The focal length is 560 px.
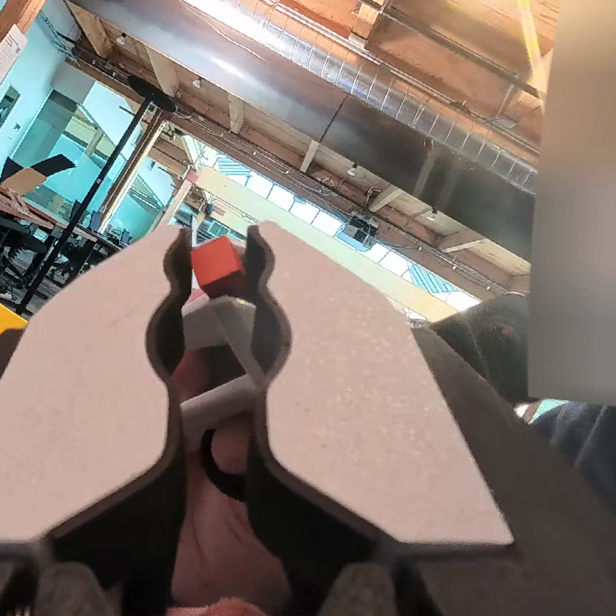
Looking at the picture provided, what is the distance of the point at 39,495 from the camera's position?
64mm

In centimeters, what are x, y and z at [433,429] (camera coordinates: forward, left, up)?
(8.0, -1.6, -1.6)

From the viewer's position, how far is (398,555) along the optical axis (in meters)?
0.066

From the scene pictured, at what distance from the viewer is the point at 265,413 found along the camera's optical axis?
0.079 m

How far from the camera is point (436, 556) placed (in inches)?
2.62

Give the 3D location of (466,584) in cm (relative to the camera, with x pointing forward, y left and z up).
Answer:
(6.4, -1.6, -2.9)

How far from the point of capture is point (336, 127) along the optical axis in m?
4.543

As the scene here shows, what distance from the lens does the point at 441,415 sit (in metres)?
0.082

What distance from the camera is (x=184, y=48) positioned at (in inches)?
174.35

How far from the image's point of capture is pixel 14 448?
0.069 metres

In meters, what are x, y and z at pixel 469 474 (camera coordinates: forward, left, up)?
(0.075, -0.019, -0.020)

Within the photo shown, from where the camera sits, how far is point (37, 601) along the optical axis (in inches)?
2.16
